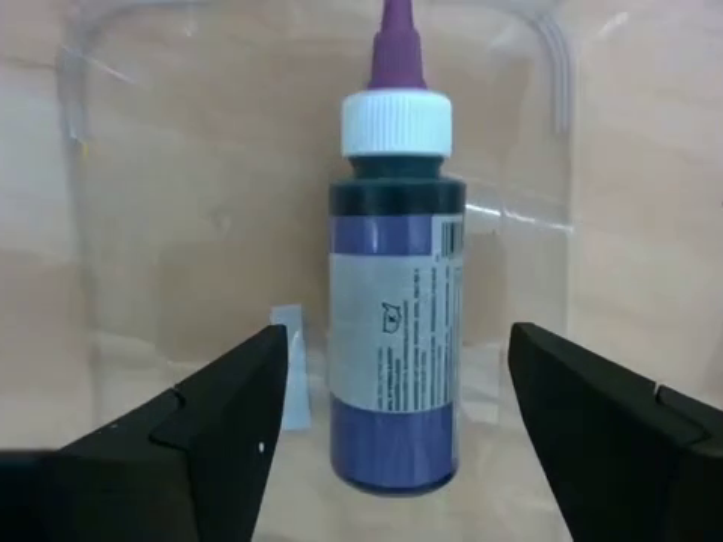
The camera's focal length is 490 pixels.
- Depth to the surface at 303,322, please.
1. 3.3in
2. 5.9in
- 2
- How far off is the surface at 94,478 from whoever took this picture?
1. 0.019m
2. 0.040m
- 2
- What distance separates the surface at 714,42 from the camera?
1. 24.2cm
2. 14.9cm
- 2
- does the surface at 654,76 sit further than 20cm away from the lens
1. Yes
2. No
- 2
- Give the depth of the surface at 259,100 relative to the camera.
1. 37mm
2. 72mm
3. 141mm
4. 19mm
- 3
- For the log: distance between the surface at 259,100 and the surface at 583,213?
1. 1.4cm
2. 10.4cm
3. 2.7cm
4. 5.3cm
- 2
